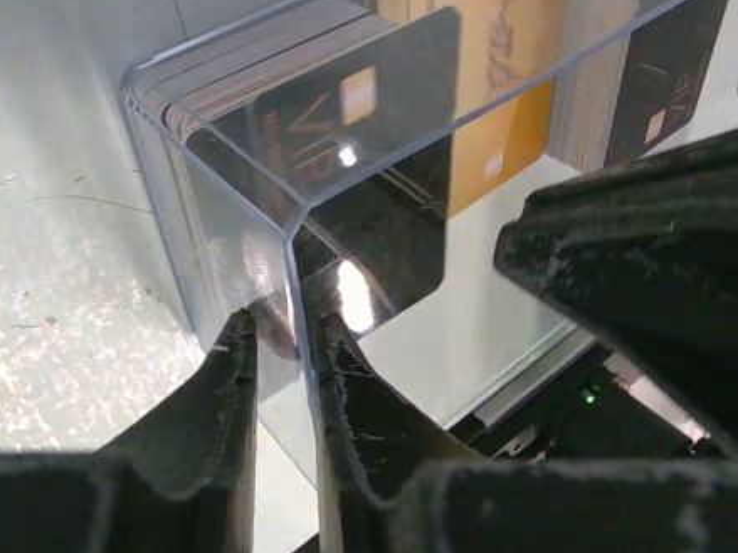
1. In three-dimensional space, how far apart are pixel [221, 113] and pixel [242, 268]?
approx 0.030 m
2. Depth of pixel [133, 313] from the viewer?
It's 0.181 m away.
3. I need to know which is nearer the camera, pixel [195, 215] or pixel [463, 284].
Pretty sure it's pixel [195, 215].
4. Is pixel [402, 44] nearer the camera than pixel [221, 113], or is it the reverse?
That's pixel [221, 113].
5. How far away does pixel [242, 268] sit from the point where this was shot?
Its depth is about 0.141 m.
6. From this vantage point, how far off is pixel [41, 311]?
Estimated at 0.162 m.
